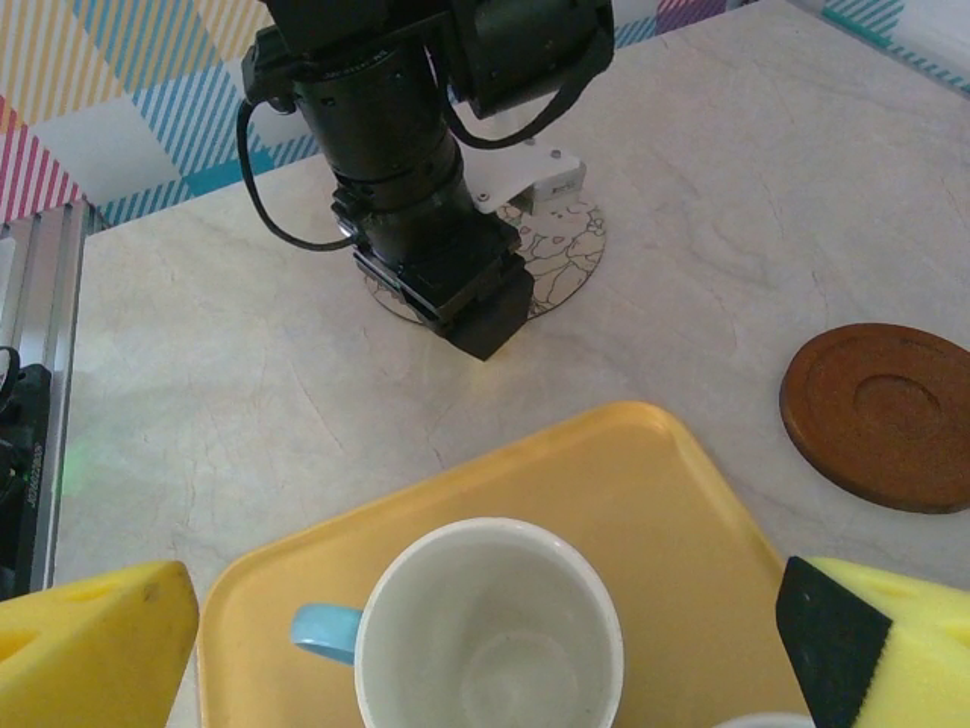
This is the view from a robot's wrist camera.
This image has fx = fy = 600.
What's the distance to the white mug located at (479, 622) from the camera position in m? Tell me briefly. That's 0.260 meters.
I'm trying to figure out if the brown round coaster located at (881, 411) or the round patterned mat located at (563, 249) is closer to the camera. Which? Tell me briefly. The brown round coaster sits closer.
